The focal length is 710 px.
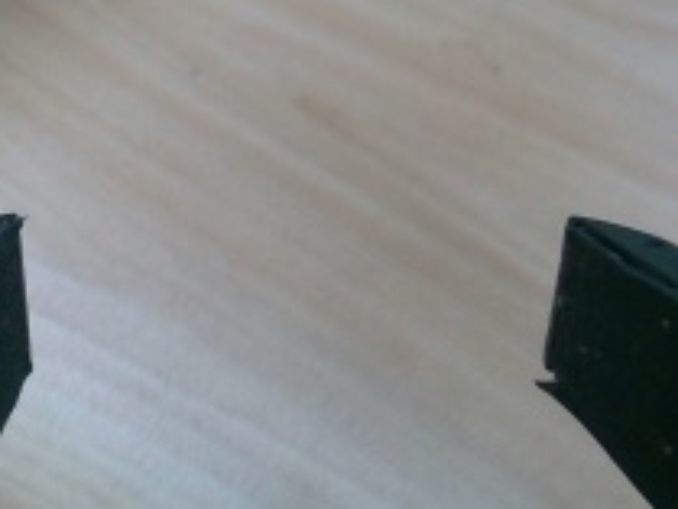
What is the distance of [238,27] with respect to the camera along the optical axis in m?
0.25

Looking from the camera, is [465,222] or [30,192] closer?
[30,192]

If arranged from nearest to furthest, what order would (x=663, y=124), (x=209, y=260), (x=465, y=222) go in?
(x=209, y=260), (x=465, y=222), (x=663, y=124)

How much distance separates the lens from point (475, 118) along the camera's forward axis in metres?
0.25

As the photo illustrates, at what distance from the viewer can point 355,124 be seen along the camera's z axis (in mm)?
238

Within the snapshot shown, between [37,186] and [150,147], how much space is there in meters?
0.04

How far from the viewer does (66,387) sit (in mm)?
175

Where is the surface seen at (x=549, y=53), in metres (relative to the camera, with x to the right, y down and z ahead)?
(0.077, -0.076, 0.274)

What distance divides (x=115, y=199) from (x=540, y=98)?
154 mm

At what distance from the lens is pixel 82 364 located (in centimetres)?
17.9

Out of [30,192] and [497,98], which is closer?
[30,192]

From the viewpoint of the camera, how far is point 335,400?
0.19 meters

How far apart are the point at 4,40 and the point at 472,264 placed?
0.558 feet

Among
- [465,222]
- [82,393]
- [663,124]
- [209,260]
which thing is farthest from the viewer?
[663,124]

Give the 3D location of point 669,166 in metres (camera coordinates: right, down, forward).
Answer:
(0.111, -0.030, 0.259)

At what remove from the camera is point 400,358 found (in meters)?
0.20

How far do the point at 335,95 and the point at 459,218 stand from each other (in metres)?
0.06

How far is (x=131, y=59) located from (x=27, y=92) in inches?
1.45

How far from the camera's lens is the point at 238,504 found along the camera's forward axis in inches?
6.84

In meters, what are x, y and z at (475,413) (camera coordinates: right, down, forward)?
(0.035, 0.042, 0.200)

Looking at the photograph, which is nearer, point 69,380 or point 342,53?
point 69,380

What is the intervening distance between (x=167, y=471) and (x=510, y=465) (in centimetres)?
8.9

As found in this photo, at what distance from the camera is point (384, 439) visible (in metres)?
0.19
